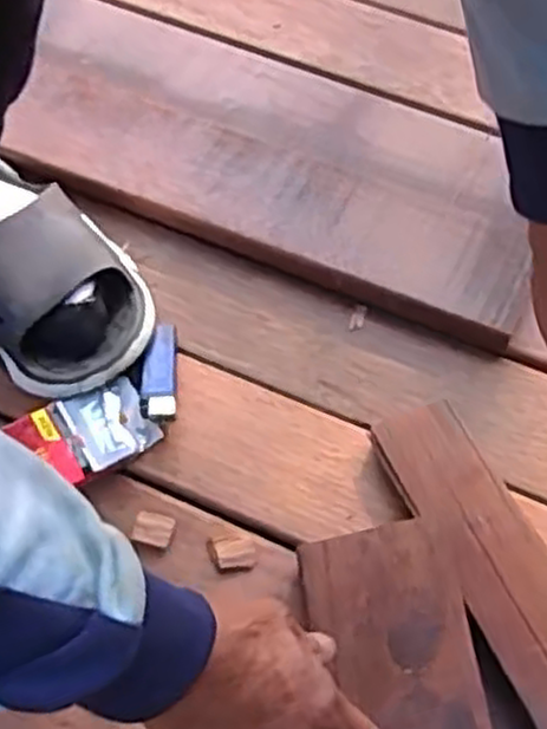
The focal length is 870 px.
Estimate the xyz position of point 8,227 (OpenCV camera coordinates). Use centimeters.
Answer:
(-16.8, -8.5, 58.5)

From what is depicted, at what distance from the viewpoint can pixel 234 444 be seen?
0.568 m

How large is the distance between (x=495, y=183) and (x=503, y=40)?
0.336m

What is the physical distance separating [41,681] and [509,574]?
0.960 ft

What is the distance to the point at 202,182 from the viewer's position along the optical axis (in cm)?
65.9

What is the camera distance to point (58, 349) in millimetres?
592

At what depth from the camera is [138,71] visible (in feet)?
2.399

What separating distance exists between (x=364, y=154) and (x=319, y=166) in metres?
0.047

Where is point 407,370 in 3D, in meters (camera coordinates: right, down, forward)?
(0.092, 0.005, 0.592)

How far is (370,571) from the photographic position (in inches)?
19.21

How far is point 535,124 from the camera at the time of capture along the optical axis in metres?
0.350

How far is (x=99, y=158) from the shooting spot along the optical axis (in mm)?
672

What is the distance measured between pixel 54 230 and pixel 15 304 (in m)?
0.063

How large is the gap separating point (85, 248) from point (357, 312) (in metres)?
0.188

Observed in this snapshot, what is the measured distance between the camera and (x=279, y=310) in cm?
62.4

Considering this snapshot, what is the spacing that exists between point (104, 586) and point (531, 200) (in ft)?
0.776

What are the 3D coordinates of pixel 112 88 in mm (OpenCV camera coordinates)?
(-121, -210, 709)

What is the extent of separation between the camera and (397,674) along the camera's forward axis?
17.94 inches
